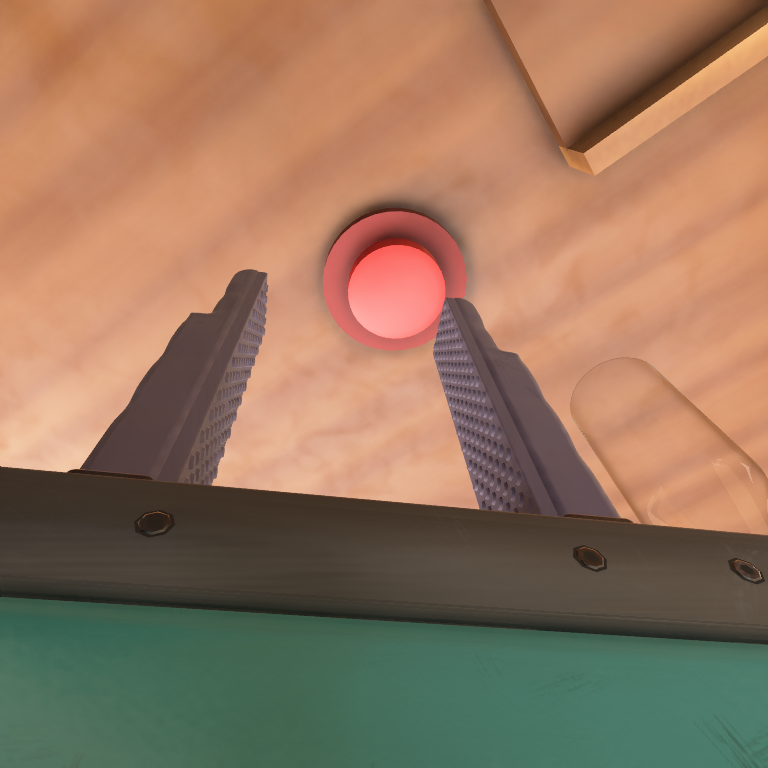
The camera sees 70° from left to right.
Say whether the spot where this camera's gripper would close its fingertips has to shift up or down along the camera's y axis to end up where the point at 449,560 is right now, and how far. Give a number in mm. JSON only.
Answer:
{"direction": "down", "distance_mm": 49}

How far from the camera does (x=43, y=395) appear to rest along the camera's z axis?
0.340 meters

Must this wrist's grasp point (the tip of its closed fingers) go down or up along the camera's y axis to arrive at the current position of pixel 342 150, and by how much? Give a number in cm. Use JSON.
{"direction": "up", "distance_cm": 9.4}

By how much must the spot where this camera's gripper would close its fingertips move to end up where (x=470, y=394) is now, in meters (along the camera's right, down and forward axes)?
(0.036, 0.029, -0.050)

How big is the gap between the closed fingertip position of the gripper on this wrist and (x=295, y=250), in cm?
11.6

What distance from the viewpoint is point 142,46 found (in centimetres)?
25.7

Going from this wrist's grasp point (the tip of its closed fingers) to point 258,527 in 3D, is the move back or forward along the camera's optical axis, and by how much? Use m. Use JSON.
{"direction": "back", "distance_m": 0.134}

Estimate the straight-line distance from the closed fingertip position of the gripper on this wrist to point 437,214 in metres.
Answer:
0.121

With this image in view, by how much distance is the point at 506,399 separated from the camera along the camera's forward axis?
0.138 meters

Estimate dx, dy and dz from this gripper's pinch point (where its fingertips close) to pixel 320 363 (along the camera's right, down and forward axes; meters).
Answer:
(-0.028, 0.013, 0.132)

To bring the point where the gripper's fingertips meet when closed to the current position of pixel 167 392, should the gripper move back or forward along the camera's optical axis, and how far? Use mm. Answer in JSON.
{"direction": "back", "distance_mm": 90}

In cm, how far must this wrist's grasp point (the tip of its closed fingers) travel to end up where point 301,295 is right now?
12.0

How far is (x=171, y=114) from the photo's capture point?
27.1cm

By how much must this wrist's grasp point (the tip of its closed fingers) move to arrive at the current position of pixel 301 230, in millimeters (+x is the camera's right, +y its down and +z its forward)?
(-34, -58, 94)

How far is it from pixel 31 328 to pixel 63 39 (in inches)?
6.02

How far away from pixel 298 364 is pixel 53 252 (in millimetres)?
145

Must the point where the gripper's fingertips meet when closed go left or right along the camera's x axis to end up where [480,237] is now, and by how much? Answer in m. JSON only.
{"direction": "right", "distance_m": 0.065}

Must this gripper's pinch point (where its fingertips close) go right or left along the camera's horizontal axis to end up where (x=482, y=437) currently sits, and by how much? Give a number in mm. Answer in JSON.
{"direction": "right", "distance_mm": 36}

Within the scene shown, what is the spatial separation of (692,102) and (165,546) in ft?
0.934

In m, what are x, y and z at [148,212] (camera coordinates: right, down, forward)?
(-0.125, -0.091, 0.292)
